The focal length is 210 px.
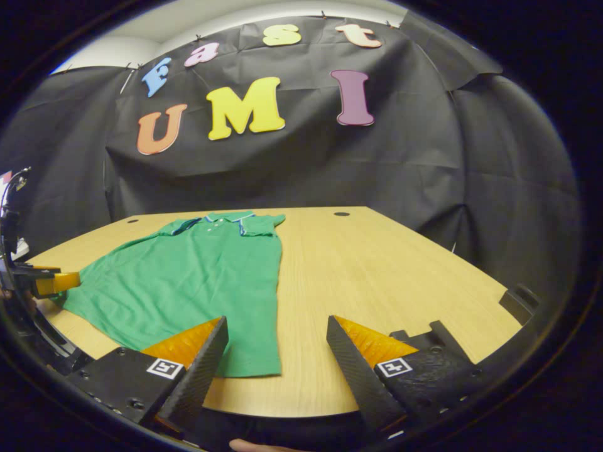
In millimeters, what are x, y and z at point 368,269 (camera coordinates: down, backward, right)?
(78, -306, 110)

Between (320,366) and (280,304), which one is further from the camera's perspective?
(280,304)

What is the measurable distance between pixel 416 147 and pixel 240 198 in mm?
774

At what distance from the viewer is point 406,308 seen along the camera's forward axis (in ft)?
0.663

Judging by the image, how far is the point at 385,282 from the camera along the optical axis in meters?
0.263

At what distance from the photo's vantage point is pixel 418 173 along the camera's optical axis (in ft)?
2.132

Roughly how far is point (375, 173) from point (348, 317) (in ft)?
2.259

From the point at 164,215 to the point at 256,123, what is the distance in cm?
62.2

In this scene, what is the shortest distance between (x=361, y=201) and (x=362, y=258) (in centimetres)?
51.0

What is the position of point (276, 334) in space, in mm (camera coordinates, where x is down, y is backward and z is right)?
(125, -174, -22)

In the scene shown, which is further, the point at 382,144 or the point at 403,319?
the point at 382,144

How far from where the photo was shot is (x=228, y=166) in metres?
0.776

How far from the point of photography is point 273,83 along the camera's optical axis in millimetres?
645

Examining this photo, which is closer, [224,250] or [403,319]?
[403,319]

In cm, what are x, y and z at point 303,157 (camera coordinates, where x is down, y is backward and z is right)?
(-31.0, -75.5, 1.2)

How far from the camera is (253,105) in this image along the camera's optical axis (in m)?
0.689

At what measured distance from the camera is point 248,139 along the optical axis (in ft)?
2.425

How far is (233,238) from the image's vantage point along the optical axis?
440mm

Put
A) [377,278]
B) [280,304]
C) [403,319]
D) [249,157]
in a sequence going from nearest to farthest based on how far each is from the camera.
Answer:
[403,319]
[280,304]
[377,278]
[249,157]

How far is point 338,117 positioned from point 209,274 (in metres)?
0.744

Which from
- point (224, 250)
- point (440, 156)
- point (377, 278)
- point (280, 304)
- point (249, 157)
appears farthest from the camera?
point (249, 157)

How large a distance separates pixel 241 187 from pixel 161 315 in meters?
0.716

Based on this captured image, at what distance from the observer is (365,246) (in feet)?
1.297
